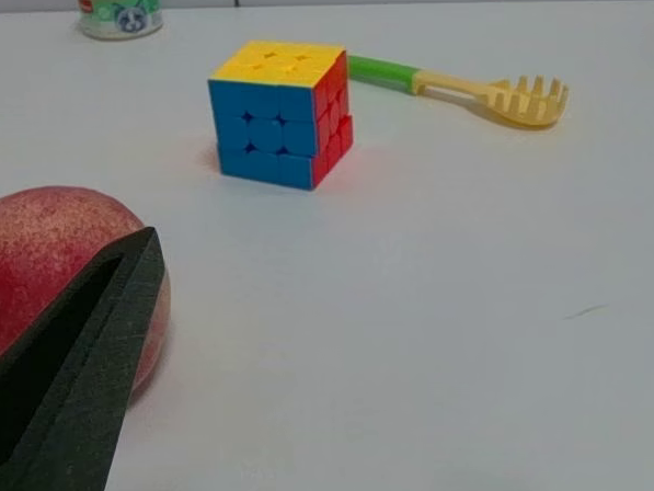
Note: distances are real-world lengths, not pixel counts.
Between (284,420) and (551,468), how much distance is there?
0.090m

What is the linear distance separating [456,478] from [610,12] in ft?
1.583

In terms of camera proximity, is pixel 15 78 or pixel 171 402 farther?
pixel 15 78

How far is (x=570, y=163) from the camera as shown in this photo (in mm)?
380

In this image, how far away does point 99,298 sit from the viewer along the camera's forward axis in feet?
0.340

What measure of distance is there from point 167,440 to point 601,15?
19.67 inches

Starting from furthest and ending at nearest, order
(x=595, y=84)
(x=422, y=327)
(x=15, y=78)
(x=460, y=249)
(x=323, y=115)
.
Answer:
(x=15, y=78)
(x=595, y=84)
(x=323, y=115)
(x=460, y=249)
(x=422, y=327)

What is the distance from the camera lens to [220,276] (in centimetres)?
31.5

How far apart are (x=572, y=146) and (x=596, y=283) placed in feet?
0.415

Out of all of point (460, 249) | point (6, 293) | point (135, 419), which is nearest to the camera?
point (6, 293)

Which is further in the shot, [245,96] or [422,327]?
[245,96]

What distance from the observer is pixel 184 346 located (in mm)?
279

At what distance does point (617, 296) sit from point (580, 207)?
0.070 meters

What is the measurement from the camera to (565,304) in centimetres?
28.5

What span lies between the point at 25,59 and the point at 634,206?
44.6 cm

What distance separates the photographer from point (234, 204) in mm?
364

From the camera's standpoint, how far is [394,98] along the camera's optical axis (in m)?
0.460

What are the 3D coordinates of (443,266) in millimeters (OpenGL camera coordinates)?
(51, -10, -311)

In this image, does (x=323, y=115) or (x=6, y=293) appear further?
(x=323, y=115)

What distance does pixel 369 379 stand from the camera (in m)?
0.258

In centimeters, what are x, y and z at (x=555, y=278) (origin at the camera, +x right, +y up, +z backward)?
(9.8, -1.4, -29.9)

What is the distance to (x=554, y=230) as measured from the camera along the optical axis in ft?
1.080

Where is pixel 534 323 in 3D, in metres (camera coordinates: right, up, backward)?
(0.082, -0.031, -0.277)
